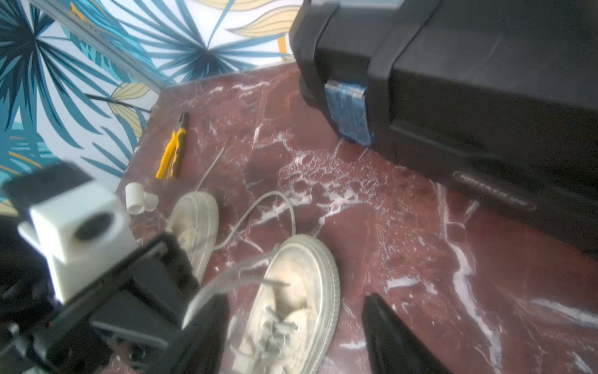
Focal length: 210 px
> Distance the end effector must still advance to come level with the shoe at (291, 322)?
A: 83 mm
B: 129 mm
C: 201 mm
A
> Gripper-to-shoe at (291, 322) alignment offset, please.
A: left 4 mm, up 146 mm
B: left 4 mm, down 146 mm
B
